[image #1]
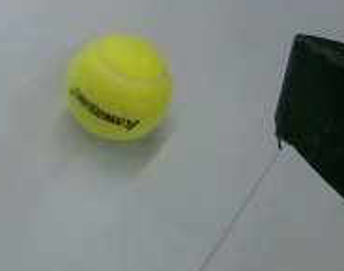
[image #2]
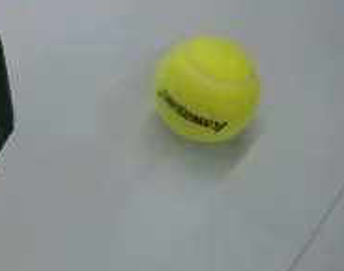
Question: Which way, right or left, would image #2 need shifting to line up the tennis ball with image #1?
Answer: left

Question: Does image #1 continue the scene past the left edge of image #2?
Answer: no

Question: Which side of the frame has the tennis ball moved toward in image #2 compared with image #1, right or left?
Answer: right

